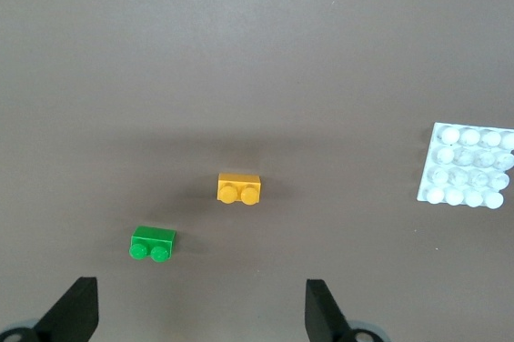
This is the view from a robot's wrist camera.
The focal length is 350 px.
Q: If the yellow block @ (240, 189) tows the green two-stud brick @ (153, 243) behind it, which way is the pair heading in the image, right or left?
A: right
Q: If the yellow block @ (240, 189) drifted to the right in the image, would it gain clearance from the green two-stud brick @ (153, 243)?
A: yes
Q: Once the picture is rotated 180 degrees, which would have the larger top-origin y pixel value, the yellow block @ (240, 189) or the green two-stud brick @ (153, 243)?
A: the yellow block
